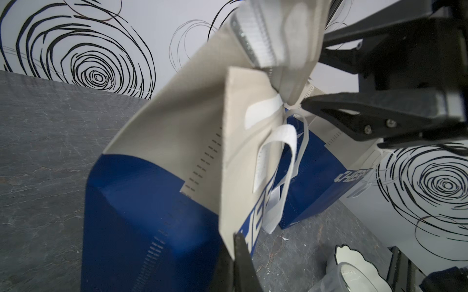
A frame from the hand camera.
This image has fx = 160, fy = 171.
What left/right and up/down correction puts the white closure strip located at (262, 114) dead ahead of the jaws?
Right by 1.4 centimeters / up by 6.6 centimeters
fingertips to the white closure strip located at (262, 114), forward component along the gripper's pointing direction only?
About 1.3 centimeters
